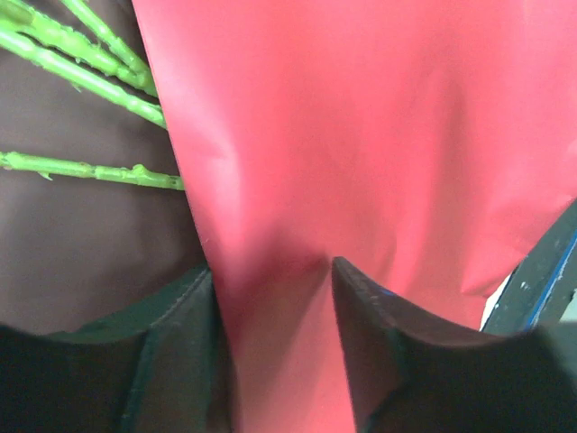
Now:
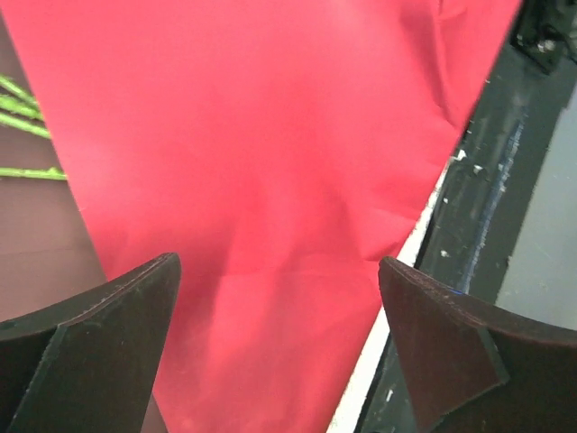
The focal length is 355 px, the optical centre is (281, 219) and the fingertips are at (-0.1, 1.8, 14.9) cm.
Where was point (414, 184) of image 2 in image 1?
[539, 214]
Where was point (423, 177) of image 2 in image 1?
[550, 207]
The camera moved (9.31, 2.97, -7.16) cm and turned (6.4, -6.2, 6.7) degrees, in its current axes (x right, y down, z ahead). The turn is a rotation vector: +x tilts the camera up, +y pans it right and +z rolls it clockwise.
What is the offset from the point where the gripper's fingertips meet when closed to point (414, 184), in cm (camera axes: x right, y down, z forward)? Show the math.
Match in image 1: (539, 214)
Lens distortion: small
Corrected for the turn = (539, 214) rotated by (-6.4, 6.2, -6.7) degrees = (603, 220)
Shift in x = 603 - 414 = 189 px
Pixels from centre = 603 - 281 = 322 px
Depth = (focal length · move right - pixels from centre · move ahead) / shift = (355 · 9.31 - 322 · (-7.16)) / 189 = (3305.05 - (-2305.52)) / 189 = 5610.57 / 189 = 29.7 cm
Right of the camera = (x - centre x) · depth / focal length = (414 - 281) · 29.7 / 355 = 11.1 cm
Down from the camera = (y - centre y) · depth / focal length = (184 - 219) · 29.7 / 355 = -2.9 cm
Offset = (right, down, depth) - fingertips = (11.1, -2.9, 29.7) - (-0.1, 1.8, 14.9) = (11.2, -4.7, 14.8) cm
Between the fingers? no
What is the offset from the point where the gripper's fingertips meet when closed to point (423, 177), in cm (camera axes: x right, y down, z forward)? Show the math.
Match in image 1: (550, 207)
Lens distortion: small
Corrected for the turn = (550, 207) rotated by (-6.4, 6.2, -6.7) degrees = (614, 211)
Shift in x = 614 - 423 = 191 px
Pixels from centre = 614 - 281 = 333 px
Depth = (focal length · move right - pixels from centre · move ahead) / shift = (355 · 9.31 - 333 · (-7.16)) / 191 = (3305.05 - (-2384.28)) / 191 = 5689.33 / 191 = 29.8 cm
Right of the camera = (x - centre x) · depth / focal length = (423 - 281) · 29.8 / 355 = 11.9 cm
Down from the camera = (y - centre y) · depth / focal length = (177 - 219) · 29.8 / 355 = -3.5 cm
Offset = (right, down, depth) - fingertips = (11.9, -3.5, 29.8) - (-0.1, 1.8, 14.9) = (12.0, -5.3, 14.9) cm
Between the fingers? no
